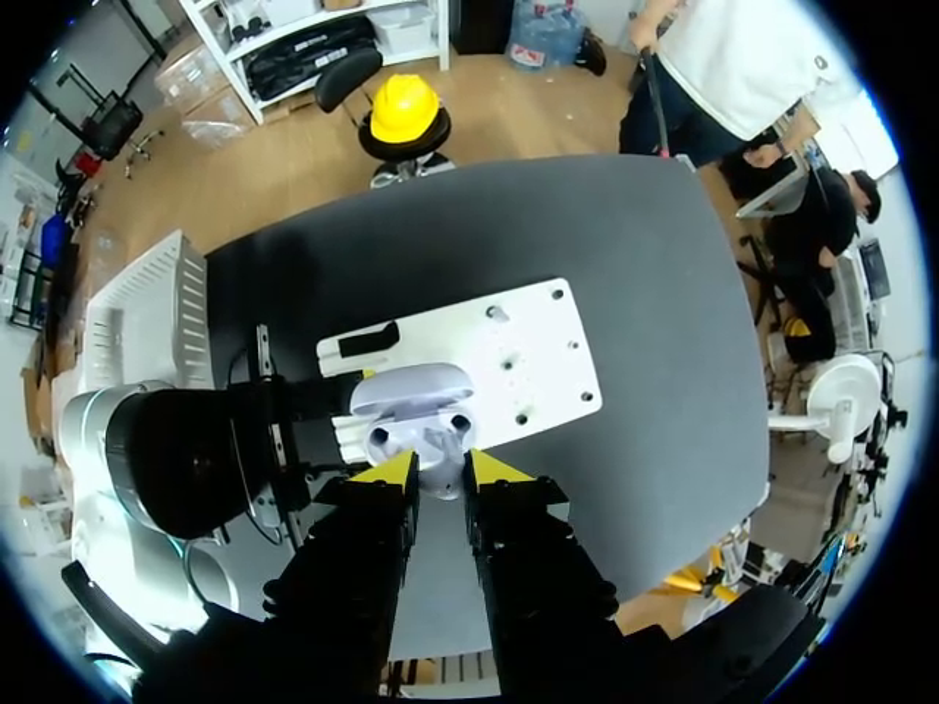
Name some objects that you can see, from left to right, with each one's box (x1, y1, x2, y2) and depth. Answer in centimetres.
- cardboard box: [264, 91, 315, 125], 123.3 cm
- white rectangular board: [317, 279, 602, 463], 33.2 cm
- yellow hard hat: [371, 75, 440, 144], 73.2 cm

